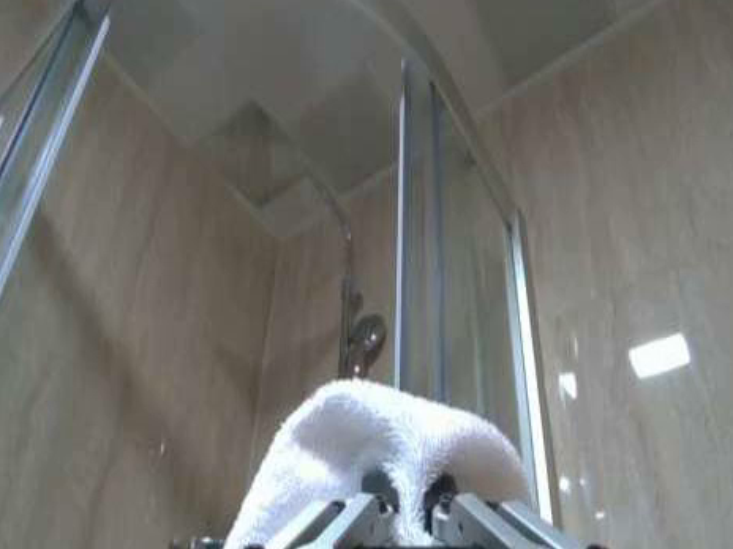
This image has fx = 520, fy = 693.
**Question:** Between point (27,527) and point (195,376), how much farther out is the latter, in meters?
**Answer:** 0.41 meters.

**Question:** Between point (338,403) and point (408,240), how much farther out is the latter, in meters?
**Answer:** 0.56 meters.

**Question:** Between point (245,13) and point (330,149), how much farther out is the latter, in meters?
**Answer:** 0.23 meters.

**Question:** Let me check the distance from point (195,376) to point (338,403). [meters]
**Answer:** 1.27 meters.

